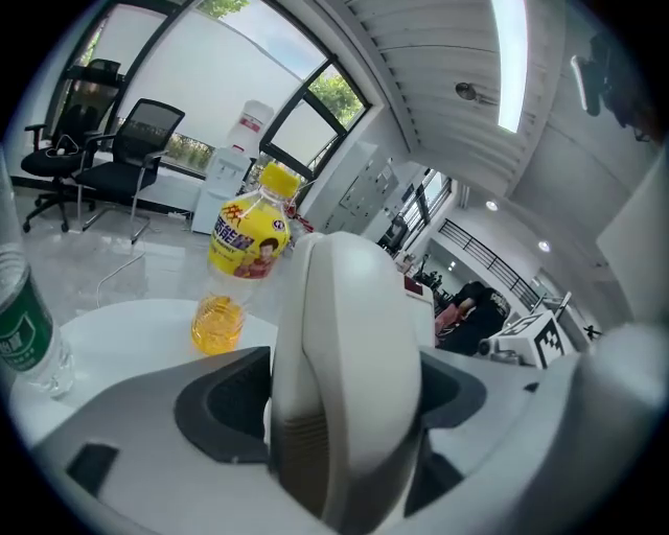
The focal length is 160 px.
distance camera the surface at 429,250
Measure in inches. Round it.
289 in
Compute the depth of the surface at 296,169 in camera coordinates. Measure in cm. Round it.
204 cm
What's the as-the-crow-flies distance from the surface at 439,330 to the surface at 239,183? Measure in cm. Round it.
269 cm
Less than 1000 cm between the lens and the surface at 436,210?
Yes
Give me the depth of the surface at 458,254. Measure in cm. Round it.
632 cm
